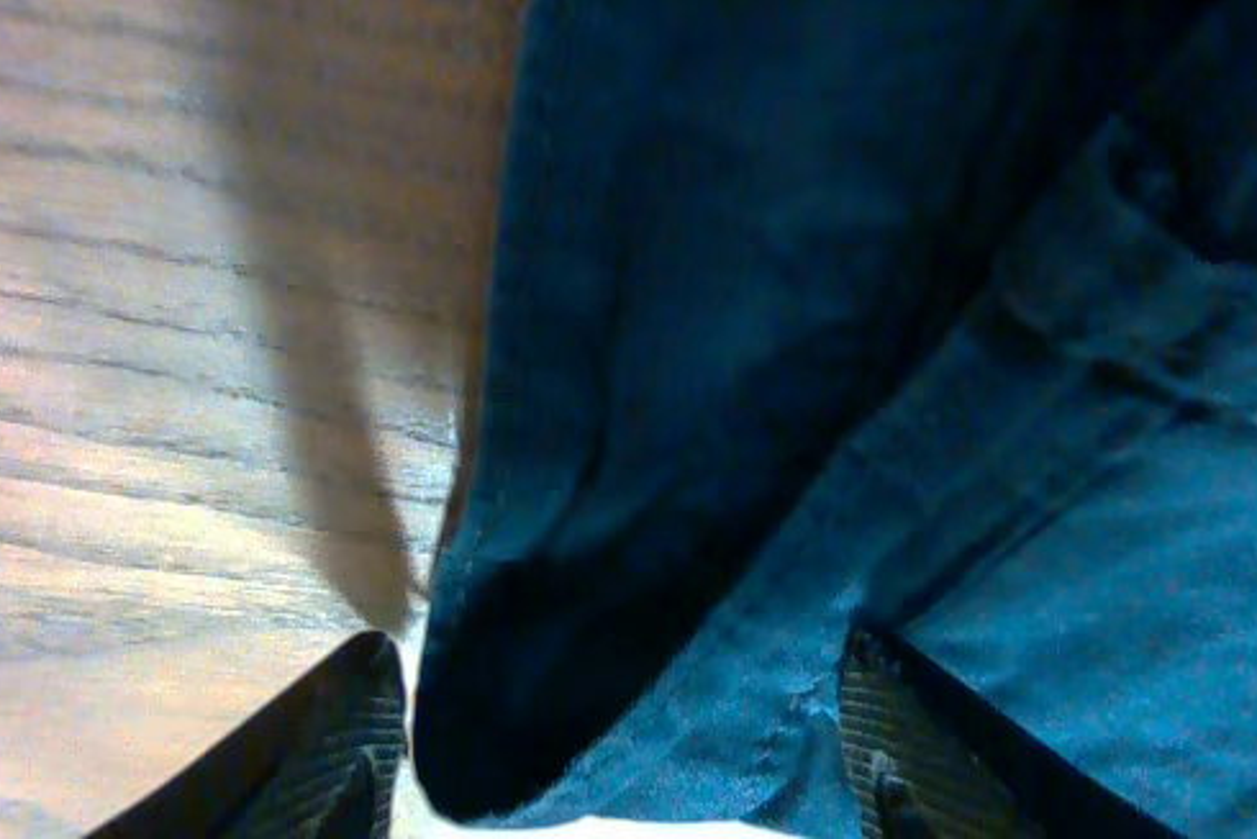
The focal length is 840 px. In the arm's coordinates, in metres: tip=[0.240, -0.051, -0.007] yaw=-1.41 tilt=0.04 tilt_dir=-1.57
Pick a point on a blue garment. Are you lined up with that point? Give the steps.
Blue garment: at (960, 373)
Where the gripper would land: (612, 641)
Offset right in the picture: about 0.035 m
Offset up in the picture: about 0.036 m
Picture right, in the arm's axes = (cos(yaw), sin(yaw)) = (cos(-1.41), sin(-1.41)) = (0.160, -0.987)
Picture up, in the arm's axes = (-sin(yaw), cos(yaw)) = (0.987, 0.160)
Move = offset right * picture right + offset up * picture up = 0.035 * (0.160, -0.987) + 0.036 * (0.987, 0.160) = (0.041, -0.029) m
Goal = tip + move = (0.240, -0.051) + (0.041, -0.029) = (0.281, -0.080) m
Length of the move = sqrt(0.041^2 + (-0.029)^2) = 0.050 m
Lined up (within 0.02 m)? 0.050 >= 0.02, so no
